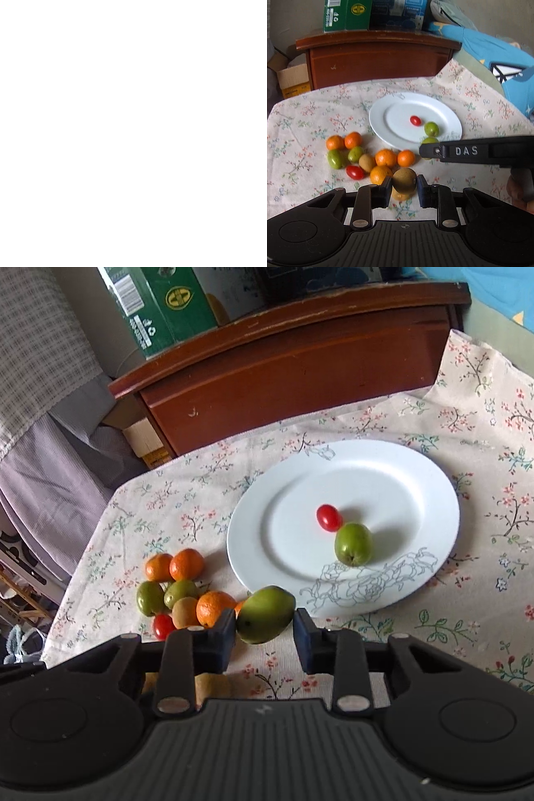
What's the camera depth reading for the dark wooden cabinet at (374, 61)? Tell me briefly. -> Roughly 0.394 metres from the viewpoint.
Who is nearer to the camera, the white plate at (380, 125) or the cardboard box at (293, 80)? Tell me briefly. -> The white plate, it seems.
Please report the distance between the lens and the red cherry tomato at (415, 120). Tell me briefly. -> The camera is 0.316 metres from the red cherry tomato at (415, 120).
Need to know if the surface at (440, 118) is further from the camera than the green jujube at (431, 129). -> yes
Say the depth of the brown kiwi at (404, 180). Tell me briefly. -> It's about 0.136 metres away.
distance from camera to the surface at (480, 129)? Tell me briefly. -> About 0.357 metres.
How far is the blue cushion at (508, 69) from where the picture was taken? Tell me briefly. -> 0.299 metres.
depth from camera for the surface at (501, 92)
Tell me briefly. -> Its depth is about 0.334 metres.
